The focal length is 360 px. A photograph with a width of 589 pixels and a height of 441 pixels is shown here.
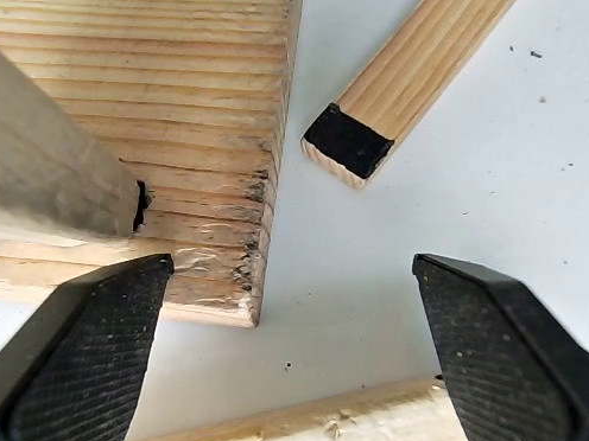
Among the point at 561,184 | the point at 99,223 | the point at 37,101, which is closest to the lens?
the point at 37,101

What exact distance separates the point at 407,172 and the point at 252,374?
8.1 cm

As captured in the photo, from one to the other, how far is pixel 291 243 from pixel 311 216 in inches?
0.46

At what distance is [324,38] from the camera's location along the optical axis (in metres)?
0.144

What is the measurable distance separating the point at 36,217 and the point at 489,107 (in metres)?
0.136

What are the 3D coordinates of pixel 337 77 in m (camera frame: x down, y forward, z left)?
(-0.053, 0.138, -0.016)

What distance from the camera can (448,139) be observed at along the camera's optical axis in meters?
0.125

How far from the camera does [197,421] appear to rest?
9.9cm

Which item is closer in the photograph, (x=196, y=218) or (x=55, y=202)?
(x=55, y=202)

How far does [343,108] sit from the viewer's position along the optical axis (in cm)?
12.7

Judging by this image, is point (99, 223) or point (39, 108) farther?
point (99, 223)

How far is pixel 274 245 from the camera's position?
0.118 m

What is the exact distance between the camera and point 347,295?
110 mm

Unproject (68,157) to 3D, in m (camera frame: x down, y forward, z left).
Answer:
(-0.013, 0.072, 0.045)

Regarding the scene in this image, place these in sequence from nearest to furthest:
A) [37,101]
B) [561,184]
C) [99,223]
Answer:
[37,101]
[99,223]
[561,184]

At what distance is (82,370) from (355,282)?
0.076 metres

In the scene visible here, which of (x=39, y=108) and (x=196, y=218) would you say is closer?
(x=39, y=108)

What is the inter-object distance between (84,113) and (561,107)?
0.514ft

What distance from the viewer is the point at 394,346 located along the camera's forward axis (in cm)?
10.3

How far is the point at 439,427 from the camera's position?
0.092 m

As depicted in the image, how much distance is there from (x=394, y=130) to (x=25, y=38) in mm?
128

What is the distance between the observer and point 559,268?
0.109 meters

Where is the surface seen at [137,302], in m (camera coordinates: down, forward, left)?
(0.018, 0.077, 0.035)
